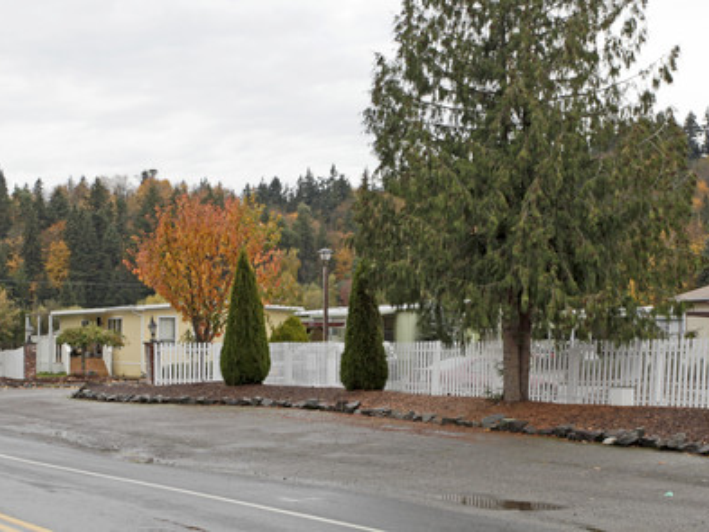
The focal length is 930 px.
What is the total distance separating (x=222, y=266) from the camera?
33.9 m

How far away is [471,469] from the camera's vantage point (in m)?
11.4

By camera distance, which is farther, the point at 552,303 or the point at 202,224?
the point at 202,224

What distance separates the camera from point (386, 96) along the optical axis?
18427 mm

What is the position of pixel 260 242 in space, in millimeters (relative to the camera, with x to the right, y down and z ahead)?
(-3553, -891, 35643)

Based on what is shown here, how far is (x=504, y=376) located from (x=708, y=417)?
184 inches

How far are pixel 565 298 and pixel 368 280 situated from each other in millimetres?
5392

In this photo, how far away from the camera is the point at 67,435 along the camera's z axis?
1623cm

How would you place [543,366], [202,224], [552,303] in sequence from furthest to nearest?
[202,224] → [543,366] → [552,303]

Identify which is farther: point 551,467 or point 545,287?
point 545,287

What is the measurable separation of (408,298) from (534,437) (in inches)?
183

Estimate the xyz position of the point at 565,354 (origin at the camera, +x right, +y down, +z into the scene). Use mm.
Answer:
(4104, 1718, 18004)

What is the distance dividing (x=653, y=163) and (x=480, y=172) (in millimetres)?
3027

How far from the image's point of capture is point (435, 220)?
16.8 m

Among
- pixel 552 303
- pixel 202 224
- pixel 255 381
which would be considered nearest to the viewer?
pixel 552 303

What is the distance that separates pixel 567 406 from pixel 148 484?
8.56m

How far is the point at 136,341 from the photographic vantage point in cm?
4234

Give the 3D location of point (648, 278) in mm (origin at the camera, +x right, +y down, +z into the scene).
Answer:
(5381, 231, 16889)

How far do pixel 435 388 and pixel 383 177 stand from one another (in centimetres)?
515

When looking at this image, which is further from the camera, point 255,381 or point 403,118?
point 255,381

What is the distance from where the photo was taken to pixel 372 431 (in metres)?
15.8

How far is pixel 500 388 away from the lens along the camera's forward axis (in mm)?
19314

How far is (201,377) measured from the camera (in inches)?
1080
